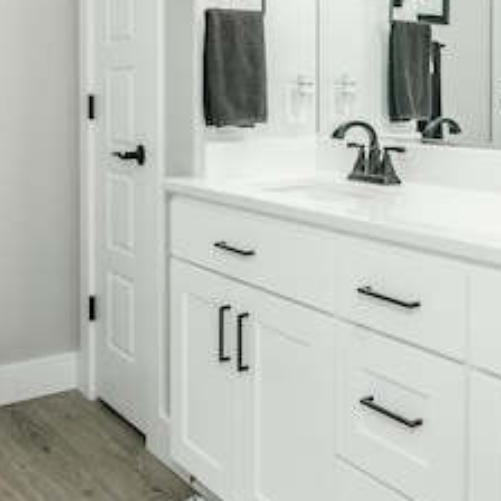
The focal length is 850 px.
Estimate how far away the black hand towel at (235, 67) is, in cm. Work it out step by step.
Opposite edges: (235, 8), (235, 127)
Actual size ≈ 33.9 cm
Size in the image = 127 - 8 = 119 px
Depth = focal length * actual size / size in the image = 850 * 33.9 / 119 = 242.1 cm
